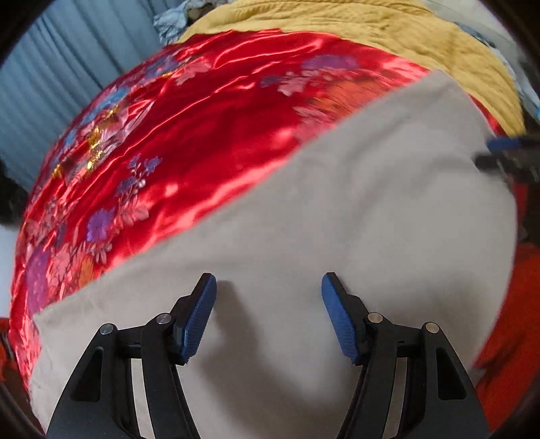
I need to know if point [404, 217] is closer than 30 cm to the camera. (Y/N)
Y

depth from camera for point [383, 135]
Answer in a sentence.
It's roughly 14.5 cm from the lens.

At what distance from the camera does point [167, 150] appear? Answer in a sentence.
It's about 21.9 cm away.

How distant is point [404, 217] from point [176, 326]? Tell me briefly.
Around 13.9 cm.

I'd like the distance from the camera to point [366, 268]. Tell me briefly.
10.8 cm, roughly.

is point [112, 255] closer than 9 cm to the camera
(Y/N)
N

